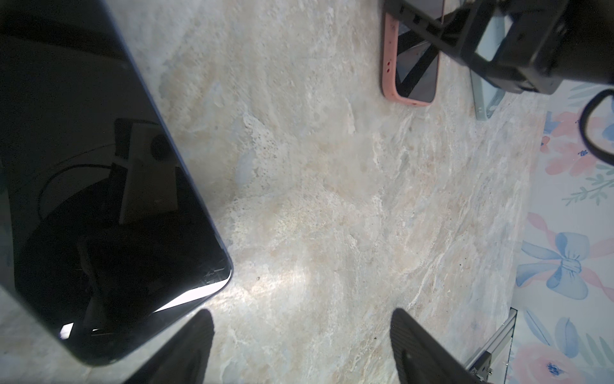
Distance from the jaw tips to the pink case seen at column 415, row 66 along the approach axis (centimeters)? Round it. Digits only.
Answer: 15
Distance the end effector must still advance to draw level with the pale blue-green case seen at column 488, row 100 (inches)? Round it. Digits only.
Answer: 9
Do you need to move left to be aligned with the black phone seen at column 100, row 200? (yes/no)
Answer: yes
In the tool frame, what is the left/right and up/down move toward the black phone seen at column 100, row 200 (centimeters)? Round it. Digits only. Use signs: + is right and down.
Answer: (-8, -5)
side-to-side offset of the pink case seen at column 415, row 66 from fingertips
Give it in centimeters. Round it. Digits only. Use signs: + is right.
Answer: +10
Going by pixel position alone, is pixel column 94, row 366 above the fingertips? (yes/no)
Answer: no
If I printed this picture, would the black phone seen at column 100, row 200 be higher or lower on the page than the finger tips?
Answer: higher
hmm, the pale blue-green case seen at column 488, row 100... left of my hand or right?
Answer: right
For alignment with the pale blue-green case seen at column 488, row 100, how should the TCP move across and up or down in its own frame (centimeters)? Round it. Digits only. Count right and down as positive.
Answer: (+24, -7)
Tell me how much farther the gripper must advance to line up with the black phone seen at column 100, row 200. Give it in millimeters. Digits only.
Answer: 17
